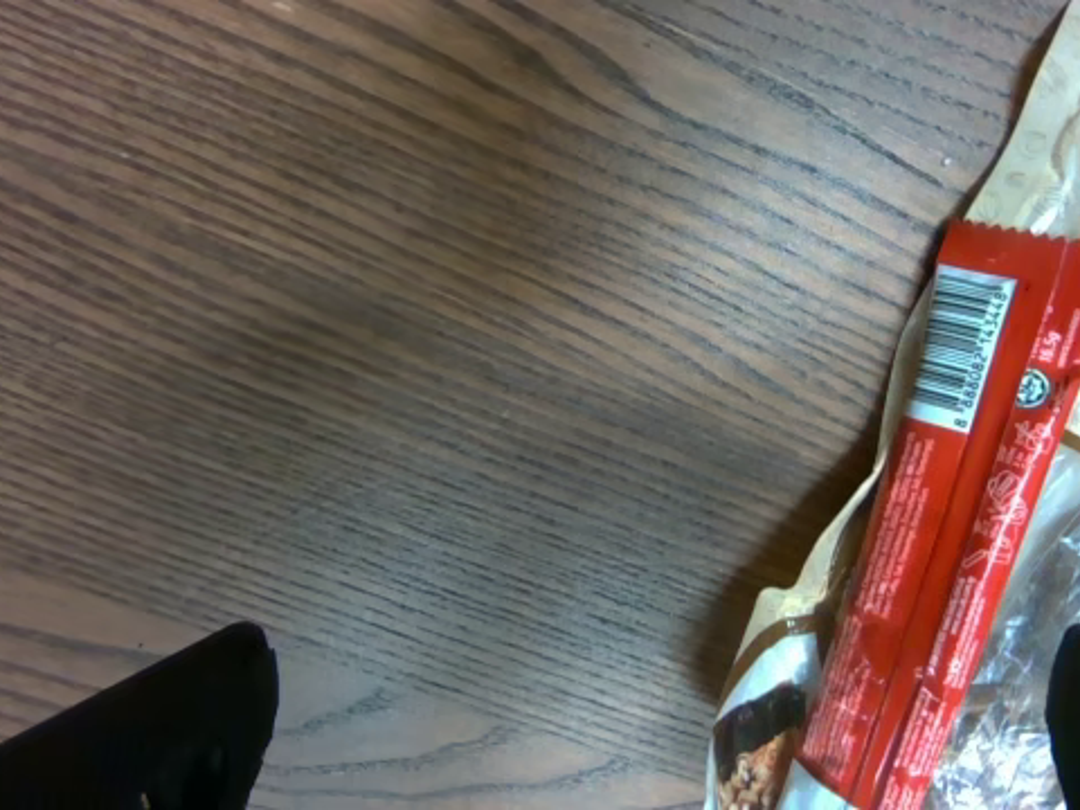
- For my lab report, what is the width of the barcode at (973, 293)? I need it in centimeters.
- 1.3 centimeters
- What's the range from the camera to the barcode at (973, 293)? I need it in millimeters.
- 149 millimeters
